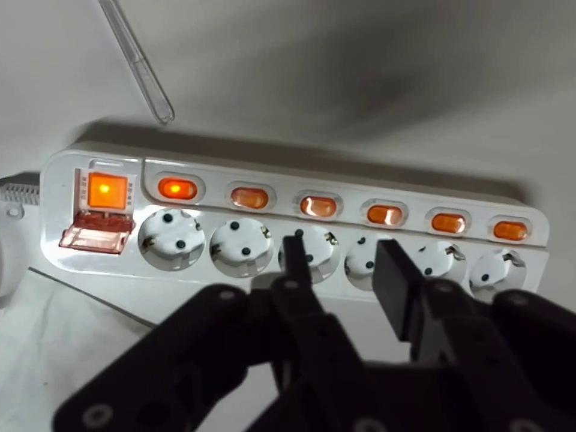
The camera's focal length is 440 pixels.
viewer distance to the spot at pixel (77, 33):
25.1 cm
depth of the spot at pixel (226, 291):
11.9 cm
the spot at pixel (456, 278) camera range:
29.8 cm
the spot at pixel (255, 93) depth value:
27.6 cm
